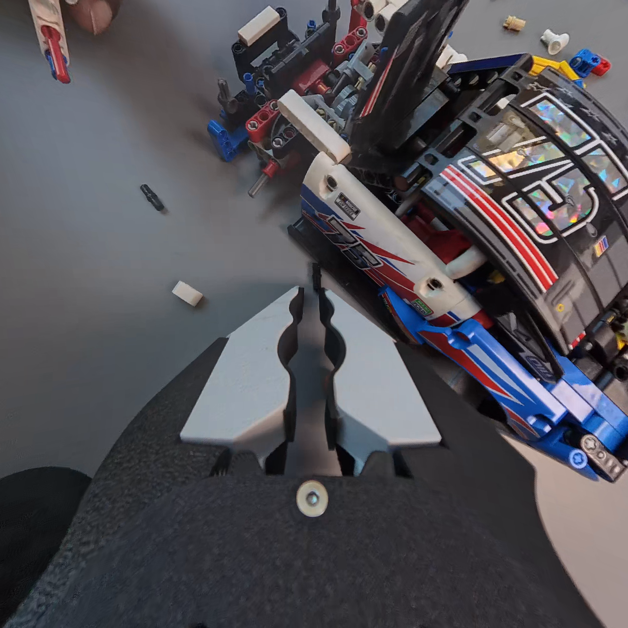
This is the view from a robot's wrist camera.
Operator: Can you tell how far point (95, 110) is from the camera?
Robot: roughly 16.2 centimeters
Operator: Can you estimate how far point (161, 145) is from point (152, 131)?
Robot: roughly 1.1 centimeters
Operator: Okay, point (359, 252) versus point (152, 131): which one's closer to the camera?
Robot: point (359, 252)
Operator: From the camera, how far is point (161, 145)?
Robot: roughly 16.2 centimeters
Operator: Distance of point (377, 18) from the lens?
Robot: roughly 12.4 centimeters
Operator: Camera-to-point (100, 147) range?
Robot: roughly 16.0 centimeters
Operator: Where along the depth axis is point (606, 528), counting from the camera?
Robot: roughly 15.1 centimeters
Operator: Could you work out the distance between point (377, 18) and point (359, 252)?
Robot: roughly 11.0 centimeters
